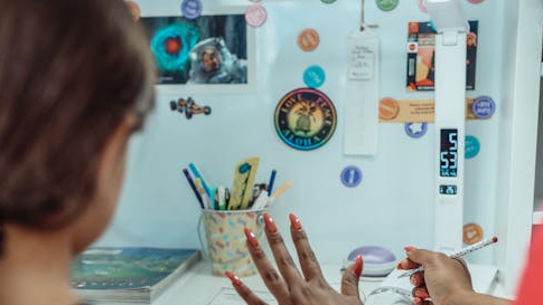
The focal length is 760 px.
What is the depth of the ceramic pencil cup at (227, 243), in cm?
121.4
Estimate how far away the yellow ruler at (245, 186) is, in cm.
122.2
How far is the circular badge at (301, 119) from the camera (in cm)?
128.9
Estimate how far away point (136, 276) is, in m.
1.173
